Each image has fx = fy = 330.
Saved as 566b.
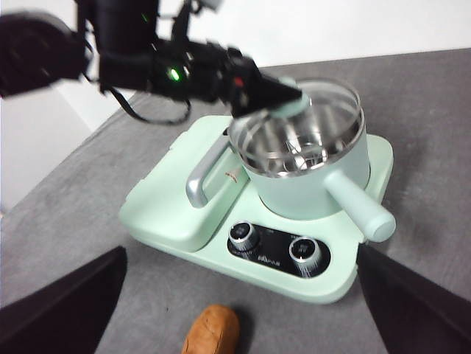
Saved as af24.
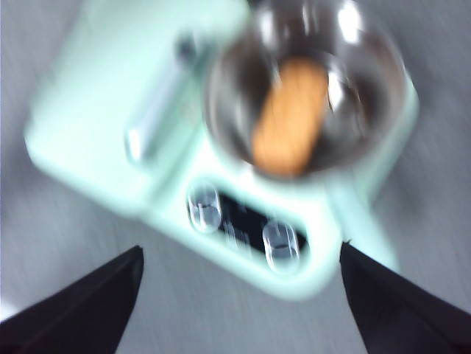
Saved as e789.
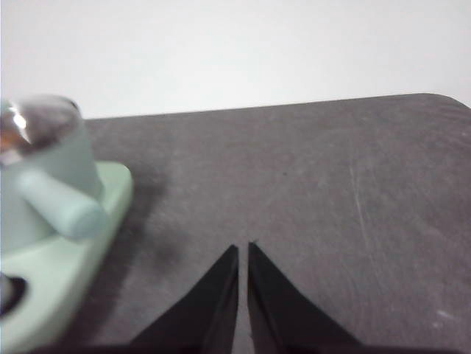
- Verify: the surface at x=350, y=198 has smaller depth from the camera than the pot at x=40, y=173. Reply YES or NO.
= NO.
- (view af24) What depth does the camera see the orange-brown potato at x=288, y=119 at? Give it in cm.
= 25.4
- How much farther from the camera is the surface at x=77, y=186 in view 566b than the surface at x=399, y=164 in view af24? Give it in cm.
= 39.8
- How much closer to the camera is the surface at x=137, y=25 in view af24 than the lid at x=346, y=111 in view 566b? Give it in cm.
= 5.8
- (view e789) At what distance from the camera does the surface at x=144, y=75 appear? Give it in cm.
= 68.1
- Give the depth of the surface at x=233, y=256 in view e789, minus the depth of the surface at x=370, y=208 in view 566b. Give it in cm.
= -20.1
